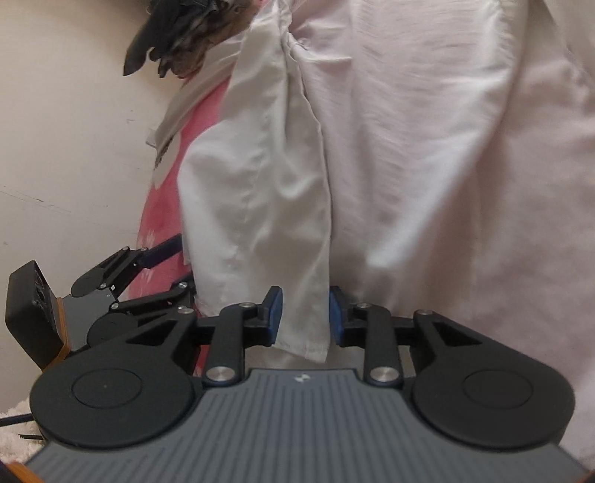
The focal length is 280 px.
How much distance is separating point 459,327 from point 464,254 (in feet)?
0.15

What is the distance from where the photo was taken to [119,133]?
1022mm

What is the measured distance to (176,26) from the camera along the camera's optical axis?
33.5cm

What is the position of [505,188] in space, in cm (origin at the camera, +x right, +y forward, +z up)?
(9.2, 10.0, 2.2)

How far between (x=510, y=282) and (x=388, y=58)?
0.17 meters

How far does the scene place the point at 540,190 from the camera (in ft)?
0.29

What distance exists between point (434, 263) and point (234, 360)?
0.10m

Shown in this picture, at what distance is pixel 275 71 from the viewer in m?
0.23

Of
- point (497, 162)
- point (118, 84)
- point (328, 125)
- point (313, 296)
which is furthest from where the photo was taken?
point (118, 84)

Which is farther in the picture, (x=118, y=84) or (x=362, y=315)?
(x=118, y=84)

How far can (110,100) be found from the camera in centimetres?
97.2

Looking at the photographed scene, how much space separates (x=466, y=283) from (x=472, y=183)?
4.7 centimetres

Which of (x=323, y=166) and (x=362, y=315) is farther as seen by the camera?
(x=323, y=166)

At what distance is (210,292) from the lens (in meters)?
0.20

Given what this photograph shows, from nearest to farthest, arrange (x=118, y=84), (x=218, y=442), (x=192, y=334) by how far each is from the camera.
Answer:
(x=218, y=442) → (x=192, y=334) → (x=118, y=84)

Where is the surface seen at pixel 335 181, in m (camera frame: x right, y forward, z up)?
(0.020, 0.165, 0.034)

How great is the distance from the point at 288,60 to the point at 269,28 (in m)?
0.08

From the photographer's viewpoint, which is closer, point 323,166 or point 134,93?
point 323,166

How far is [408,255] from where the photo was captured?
0.12m

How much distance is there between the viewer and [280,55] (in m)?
0.24

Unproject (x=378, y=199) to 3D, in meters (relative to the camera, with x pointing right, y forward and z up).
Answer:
(0.040, 0.143, 0.020)

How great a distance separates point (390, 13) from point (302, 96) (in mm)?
118

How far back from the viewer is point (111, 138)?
0.99 metres
